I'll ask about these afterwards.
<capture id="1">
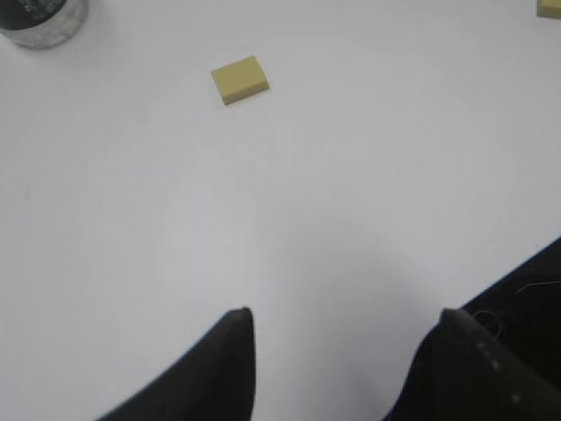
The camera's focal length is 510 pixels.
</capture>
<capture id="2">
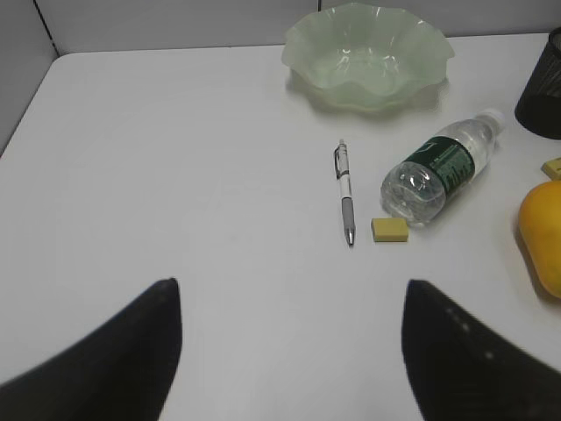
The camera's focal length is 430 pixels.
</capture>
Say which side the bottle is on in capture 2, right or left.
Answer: Right
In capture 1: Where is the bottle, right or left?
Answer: Left
